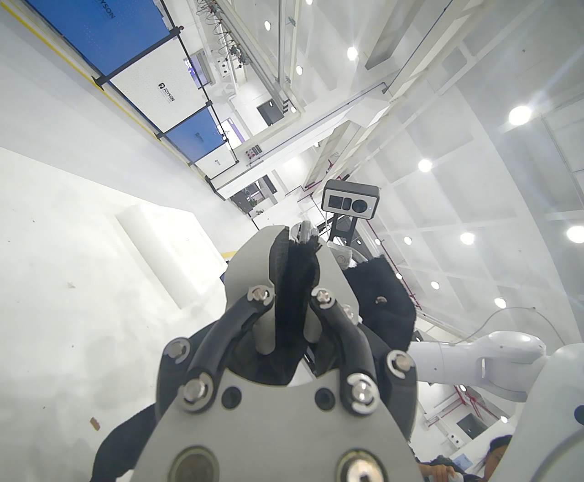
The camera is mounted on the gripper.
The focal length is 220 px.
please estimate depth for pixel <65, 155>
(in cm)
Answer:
About 128.9 cm.
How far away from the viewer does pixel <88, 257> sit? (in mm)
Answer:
About 260 mm.
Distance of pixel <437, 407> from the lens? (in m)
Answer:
About 5.264 m.
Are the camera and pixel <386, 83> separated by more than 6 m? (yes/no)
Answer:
No.
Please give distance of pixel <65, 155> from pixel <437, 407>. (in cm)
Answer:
About 825.5 cm.
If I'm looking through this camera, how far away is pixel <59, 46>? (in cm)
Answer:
About 177.2 cm.
